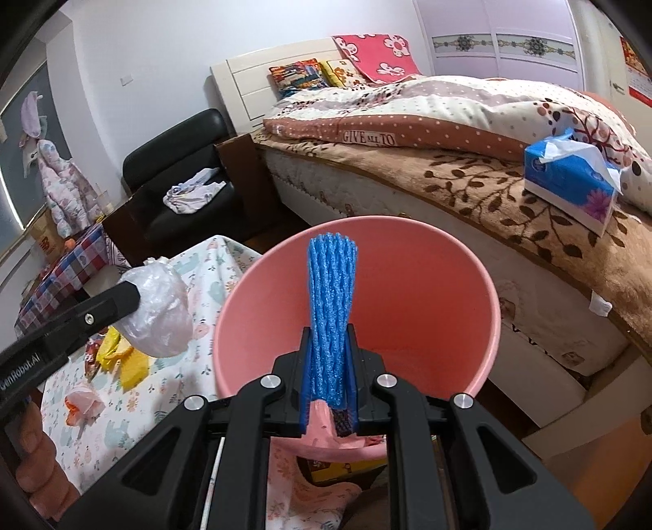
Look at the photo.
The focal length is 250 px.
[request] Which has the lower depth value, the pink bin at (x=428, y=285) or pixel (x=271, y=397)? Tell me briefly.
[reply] The closer one is pixel (x=271, y=397).
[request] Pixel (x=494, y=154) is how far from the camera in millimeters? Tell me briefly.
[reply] Depth: 317mm.
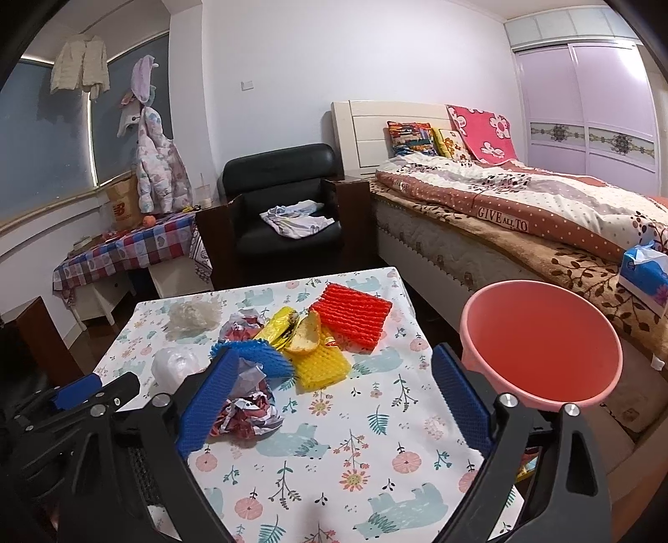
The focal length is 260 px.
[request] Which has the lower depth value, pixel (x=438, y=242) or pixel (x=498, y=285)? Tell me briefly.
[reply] The closer one is pixel (x=498, y=285).
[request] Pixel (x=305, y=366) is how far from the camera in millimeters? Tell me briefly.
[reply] Depth: 265mm.
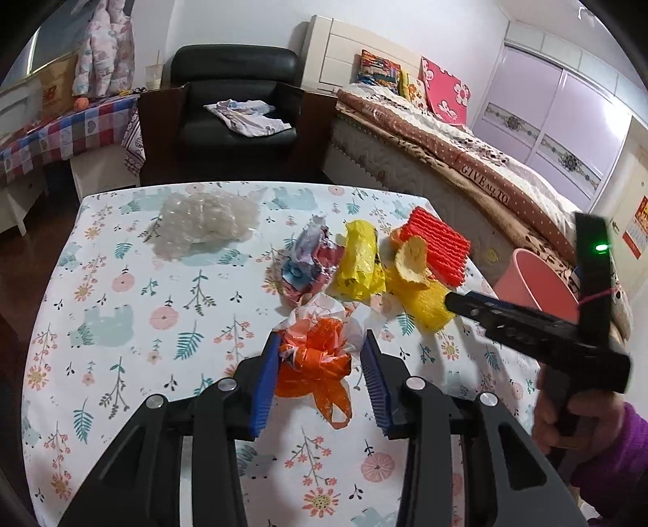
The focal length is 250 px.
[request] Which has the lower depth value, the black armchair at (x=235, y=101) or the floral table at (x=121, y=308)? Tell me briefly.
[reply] The closer one is the floral table.
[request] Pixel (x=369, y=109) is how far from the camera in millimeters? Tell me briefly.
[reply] Depth: 946mm.
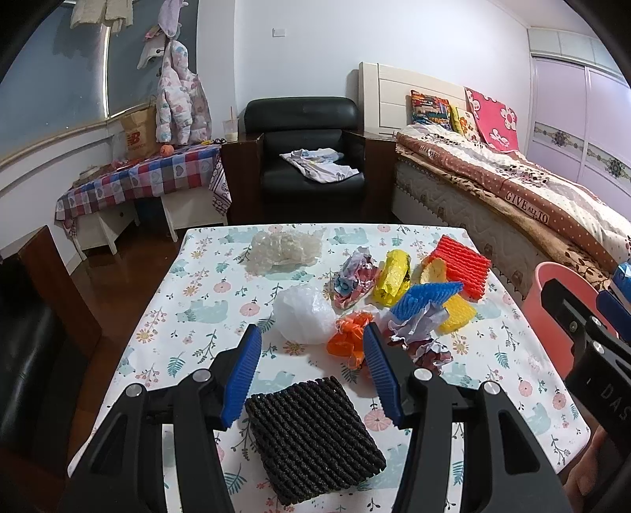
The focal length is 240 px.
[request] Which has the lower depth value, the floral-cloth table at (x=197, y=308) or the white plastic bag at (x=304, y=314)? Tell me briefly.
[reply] The closer one is the white plastic bag.
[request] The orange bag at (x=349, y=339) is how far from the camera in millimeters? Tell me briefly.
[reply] Depth: 204mm.
